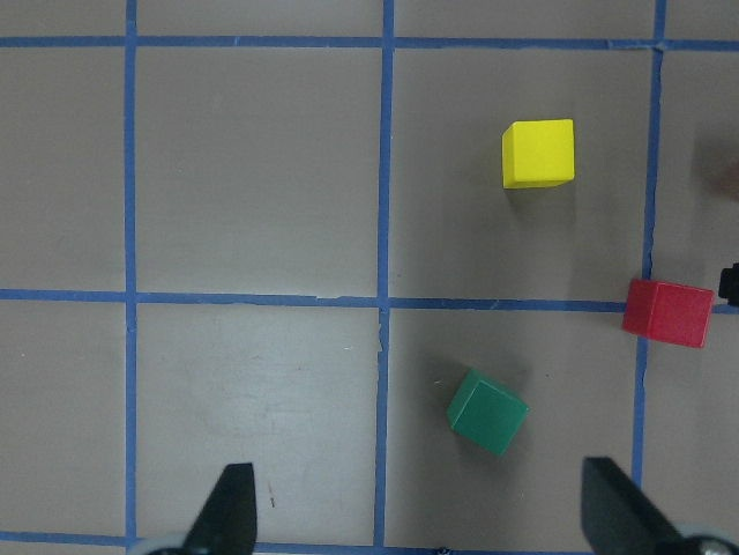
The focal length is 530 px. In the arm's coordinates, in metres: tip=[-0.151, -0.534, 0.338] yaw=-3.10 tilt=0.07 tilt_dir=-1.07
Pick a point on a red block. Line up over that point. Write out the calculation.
Red block: pixel (671, 312)
Going straight down, the gripper lands at: (398, 326)
Error right in the picture ≈ 0.226 m
Error up in the picture ≈ 0.017 m
Picture right, in the arm's axes = (cos(yaw), sin(yaw)) = (cos(-3.10), sin(-3.10)) = (-0.999, -0.042)
Picture up, in the arm's axes = (-sin(yaw), cos(yaw)) = (0.042, -0.999)
Move = error right × picture right + error up × picture up = 0.226 × (-0.999, -0.042) + 0.017 × (0.042, -0.999) = (-0.225, -0.026) m
Target = tip + move = (-0.151, -0.534) + (-0.225, -0.026) = (-0.376, -0.560) m
Length of the move = √((-0.225)² + (-0.026)²) = 0.226 m
Lined up before moving (within 0.02 m)? 0.226 ≥ 0.02, so no
